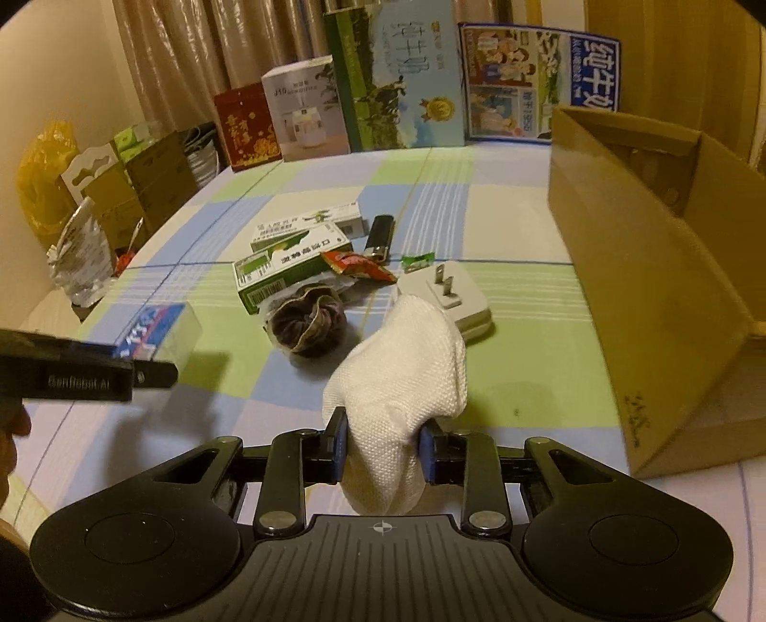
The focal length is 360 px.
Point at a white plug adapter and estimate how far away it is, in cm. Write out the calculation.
Pixel: (445, 283)
Endpoints: (419, 270), (491, 323)
Span in pixels = √((491 − 419)² + (323 − 270)²) = 89 px
Real span ≈ 6.8 cm
Depth = focal length × real span ÷ span in pixels = 360 × 6.8 ÷ 89 = 27.5 cm
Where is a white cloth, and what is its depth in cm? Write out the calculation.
Pixel: (405, 376)
Endpoints: (346, 496), (439, 309)
Span in pixels = √((439 − 346)² + (496 − 309)²) = 209 px
Real span ≈ 8.2 cm
Depth = focal length × real span ÷ span in pixels = 360 × 8.2 ÷ 209 = 14.1 cm
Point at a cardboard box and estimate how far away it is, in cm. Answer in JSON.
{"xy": [660, 215], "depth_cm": 13.1}
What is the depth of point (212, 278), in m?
0.382
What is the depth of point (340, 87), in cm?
49.7
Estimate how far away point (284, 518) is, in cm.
5.8
